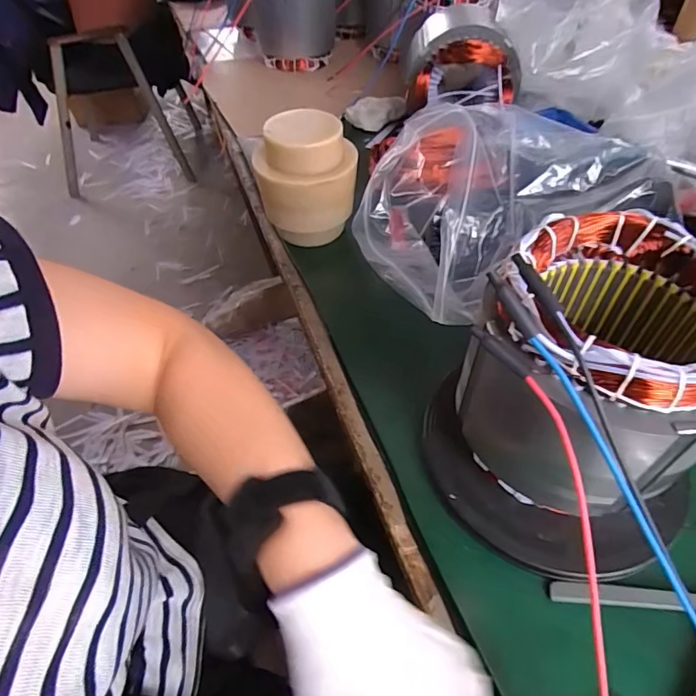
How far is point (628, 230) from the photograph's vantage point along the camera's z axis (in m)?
0.308

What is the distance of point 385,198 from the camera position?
53.3 centimetres

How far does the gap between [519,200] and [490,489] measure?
287mm

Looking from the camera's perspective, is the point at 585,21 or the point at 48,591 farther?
the point at 585,21

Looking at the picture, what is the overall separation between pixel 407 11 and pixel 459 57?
232 millimetres

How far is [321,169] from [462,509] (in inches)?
14.31

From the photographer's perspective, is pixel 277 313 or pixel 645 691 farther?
pixel 277 313

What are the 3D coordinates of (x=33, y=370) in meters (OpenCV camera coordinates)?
(-0.161, 0.011, 0.242)

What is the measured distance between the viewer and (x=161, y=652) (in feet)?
1.206

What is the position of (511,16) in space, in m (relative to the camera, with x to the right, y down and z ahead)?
(0.217, -0.441, 0.627)

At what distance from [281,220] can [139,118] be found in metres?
2.398

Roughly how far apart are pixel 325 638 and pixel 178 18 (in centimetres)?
145.6

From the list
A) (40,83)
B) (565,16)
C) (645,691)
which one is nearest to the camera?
(645,691)

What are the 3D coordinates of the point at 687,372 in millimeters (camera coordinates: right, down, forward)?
(160, 11, 223)

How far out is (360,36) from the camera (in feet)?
3.422

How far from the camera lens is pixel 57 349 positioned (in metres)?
0.248

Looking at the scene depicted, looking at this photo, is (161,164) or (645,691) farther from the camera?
(161,164)

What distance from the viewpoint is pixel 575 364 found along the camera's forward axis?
0.237 metres

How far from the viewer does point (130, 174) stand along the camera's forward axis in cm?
228.4

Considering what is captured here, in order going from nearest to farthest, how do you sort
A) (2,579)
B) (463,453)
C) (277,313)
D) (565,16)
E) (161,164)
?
(2,579) → (463,453) → (565,16) → (277,313) → (161,164)

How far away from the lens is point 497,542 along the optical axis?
333 millimetres

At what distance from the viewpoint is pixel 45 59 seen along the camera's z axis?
1809mm

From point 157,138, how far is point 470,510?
2.574 m
